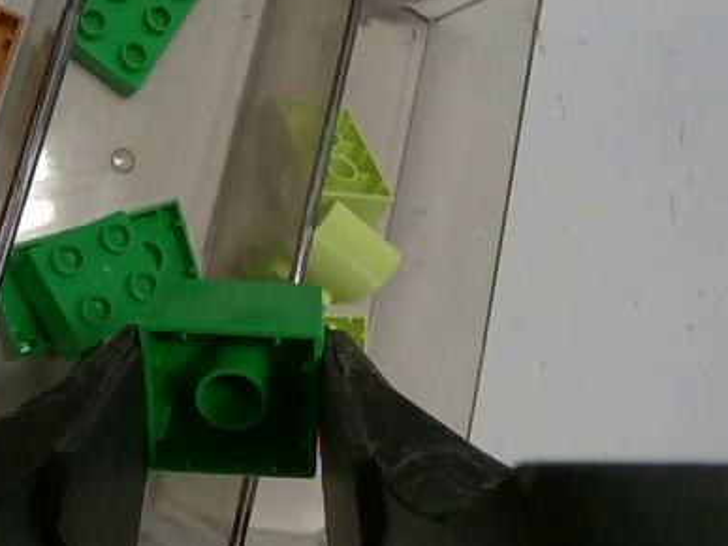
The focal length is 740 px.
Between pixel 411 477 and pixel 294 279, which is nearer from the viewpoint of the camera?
pixel 411 477

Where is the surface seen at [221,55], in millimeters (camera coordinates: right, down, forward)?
(-52, -79, 264)

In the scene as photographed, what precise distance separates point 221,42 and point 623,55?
0.249 metres

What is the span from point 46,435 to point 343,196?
0.174 meters

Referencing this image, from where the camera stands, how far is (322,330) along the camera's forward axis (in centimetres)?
12.5

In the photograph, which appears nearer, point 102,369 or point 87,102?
point 102,369

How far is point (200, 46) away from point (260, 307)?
16.1 cm

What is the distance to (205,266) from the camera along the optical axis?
0.254 meters

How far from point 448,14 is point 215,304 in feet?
0.759

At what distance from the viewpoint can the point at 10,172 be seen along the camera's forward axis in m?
0.214

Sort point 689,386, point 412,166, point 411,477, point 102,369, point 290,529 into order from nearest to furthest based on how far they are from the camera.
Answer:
point 411,477, point 102,369, point 290,529, point 412,166, point 689,386

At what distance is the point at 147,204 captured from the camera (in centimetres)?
24.3

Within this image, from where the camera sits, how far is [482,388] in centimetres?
34.2

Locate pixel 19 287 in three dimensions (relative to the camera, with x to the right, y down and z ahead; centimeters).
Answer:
(-10.0, 0.4, 20.5)

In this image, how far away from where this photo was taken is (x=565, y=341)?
379 millimetres

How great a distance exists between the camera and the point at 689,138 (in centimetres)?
45.7

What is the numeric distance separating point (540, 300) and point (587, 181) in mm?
72

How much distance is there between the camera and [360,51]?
30.5cm

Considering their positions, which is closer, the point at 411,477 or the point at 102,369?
the point at 411,477

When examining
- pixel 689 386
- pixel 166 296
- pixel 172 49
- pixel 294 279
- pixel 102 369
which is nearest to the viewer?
pixel 102 369

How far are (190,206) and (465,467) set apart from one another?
19.2cm

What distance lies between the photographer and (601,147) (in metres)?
0.404

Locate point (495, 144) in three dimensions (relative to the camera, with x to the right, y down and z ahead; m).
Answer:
(0.047, -0.047, 0.278)
